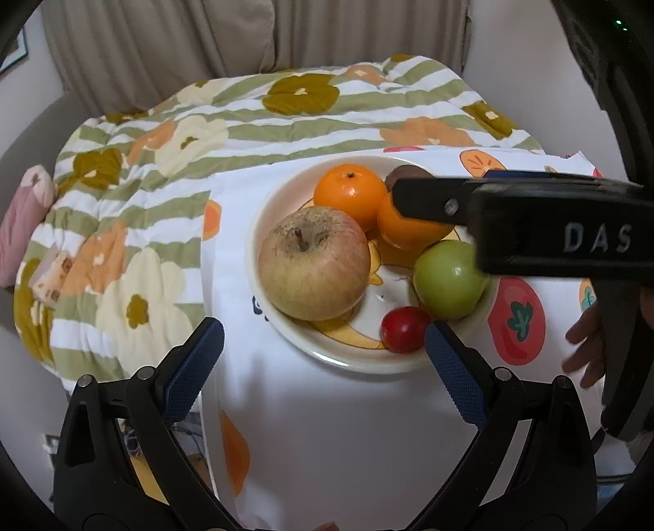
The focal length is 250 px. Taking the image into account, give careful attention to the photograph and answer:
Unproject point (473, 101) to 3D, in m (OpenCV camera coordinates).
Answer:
(0.583, -0.586, 0.741)

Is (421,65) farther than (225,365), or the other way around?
(421,65)

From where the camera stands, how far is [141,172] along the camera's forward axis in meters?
0.58

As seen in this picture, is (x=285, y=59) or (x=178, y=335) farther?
(x=285, y=59)

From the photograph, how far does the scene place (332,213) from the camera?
0.493ft

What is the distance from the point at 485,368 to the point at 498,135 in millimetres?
881

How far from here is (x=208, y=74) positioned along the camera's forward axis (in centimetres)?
86.7

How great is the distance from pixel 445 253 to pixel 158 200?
661 mm

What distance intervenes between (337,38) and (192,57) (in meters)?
0.68

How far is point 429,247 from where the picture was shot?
0.523ft

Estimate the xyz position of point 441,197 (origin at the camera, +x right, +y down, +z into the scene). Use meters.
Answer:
(0.045, -0.020, 0.088)

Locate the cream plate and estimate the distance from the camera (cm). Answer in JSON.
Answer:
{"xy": [360, 361], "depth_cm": 13.6}

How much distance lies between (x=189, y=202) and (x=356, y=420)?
22.22 inches

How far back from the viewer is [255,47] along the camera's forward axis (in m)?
0.76

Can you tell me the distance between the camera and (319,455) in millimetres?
127

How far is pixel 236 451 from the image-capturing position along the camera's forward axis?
0.12 meters

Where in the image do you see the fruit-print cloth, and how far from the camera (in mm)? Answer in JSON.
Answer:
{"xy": [327, 428], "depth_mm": 138}

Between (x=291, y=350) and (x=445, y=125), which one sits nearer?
(x=291, y=350)

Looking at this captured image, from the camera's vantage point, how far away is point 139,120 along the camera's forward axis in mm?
784
